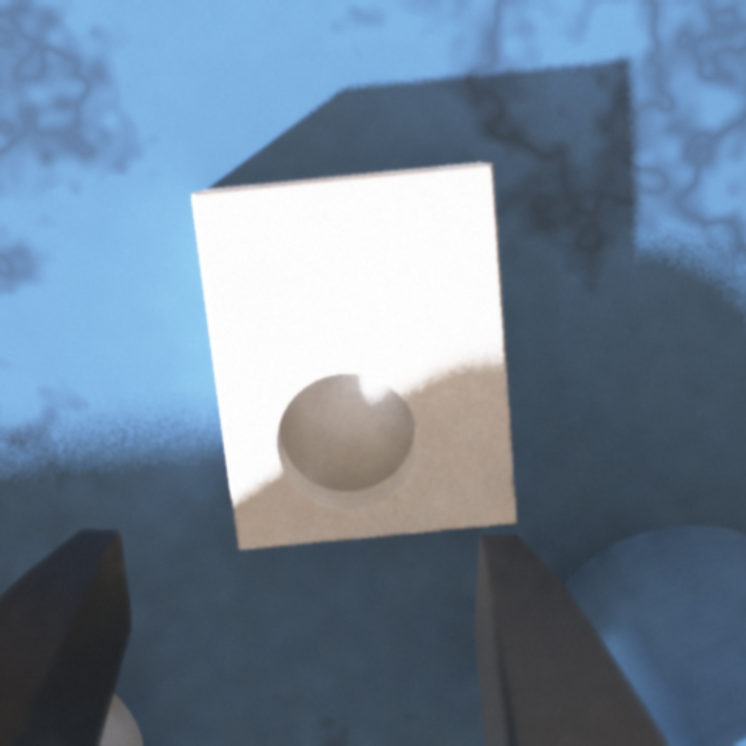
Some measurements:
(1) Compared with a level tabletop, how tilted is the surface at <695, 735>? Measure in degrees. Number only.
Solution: 81
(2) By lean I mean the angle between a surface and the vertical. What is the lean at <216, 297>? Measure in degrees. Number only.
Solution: 88
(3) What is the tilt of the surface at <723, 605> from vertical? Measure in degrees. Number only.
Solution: 9
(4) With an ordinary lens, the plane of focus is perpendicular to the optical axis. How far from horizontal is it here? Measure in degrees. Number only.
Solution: 13
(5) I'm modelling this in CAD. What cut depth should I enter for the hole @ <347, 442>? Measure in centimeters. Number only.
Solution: 1
